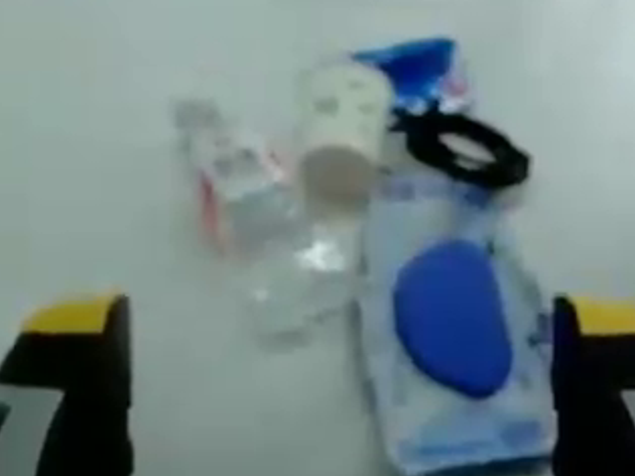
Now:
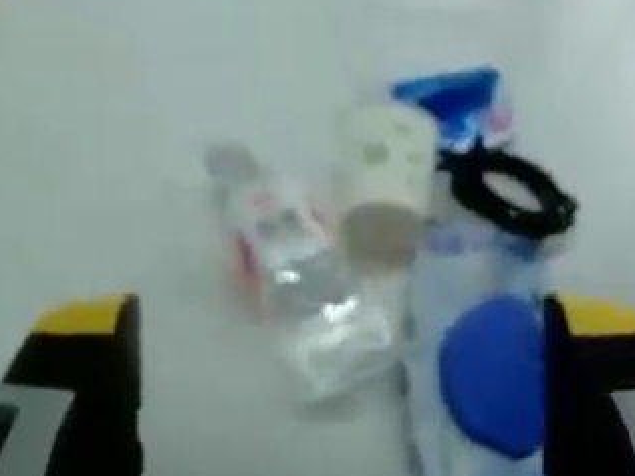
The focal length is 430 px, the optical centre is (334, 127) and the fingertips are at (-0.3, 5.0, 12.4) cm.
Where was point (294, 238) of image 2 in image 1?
[250, 174]
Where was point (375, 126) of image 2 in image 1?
[331, 83]
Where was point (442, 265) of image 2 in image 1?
[394, 209]
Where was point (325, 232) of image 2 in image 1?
[281, 172]
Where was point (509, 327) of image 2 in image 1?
[464, 272]
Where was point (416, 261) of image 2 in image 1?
[369, 205]
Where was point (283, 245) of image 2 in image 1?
[240, 180]
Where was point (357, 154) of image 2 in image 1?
[311, 105]
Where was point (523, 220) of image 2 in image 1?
[477, 173]
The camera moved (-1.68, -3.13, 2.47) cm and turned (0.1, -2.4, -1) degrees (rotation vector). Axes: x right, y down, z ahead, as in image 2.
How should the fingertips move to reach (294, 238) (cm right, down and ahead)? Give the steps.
Same point in image 1: (250, 174)
Lens distortion: small
Corrected for the turn = (250, 174) rotated by (-0.1, 2.4, 1) degrees = (268, 173)
Parallax in y = 173 - 238 = -65 px
Pixels from centre = 173 - 127 = 46 px
Depth = (focal length * move down - pixels from centre * move ahead) / parallax = (430 * (-3.13) - 46 * 2.47) / (-65) = (-1345.9 - 113.62) / (-65) = -1459.52 / (-65) = 22.5 cm
Right of the camera ~ -2.2 cm
Down from the camera ~ 6.0 cm
From the fingertips = (right, down, depth) - fingertips = (-2.2, 6.0, 22.5) - (-0.3, 5.0, 12.4) = (-1.9, 1.0, 10.1) cm
If I closed now, would that point be between the fingertips? no
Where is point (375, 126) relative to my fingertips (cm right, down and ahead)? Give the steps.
Same point in image 1: (331, 83)
Lens distortion: small
Corrected for the turn = (331, 83) rotated by (-0.1, 2.4, 1) degrees = (350, 84)
Parallax in y = 84 - 126 = -42 px
Pixels from centre = 84 - 127 = -43 px
Depth = (focal length * move down - pixels from centre * move ahead) / parallax = (430 * (-3.13) - (-43) * 2.47) / (-42) = (-1345.9 - (-106.21)) / (-42) = -1239.69 / (-42) = 29.5 cm
Right of the camera = (x - centre x) * depth / focal length = (375 - 334) * 29.5 / 430 = 2.8 cm
Down from the camera = (y - centre y) * depth / focal length = (126 - 127) * 29.5 / 430 = -0.1 cm
From the fingertips = (right, down, depth) - fingertips = (2.8, -0.1, 29.5) - (-0.3, 5.0, 12.4) = (3.1, -5.1, 17.1) cm
If I closed now, would that point be between the fingertips? no
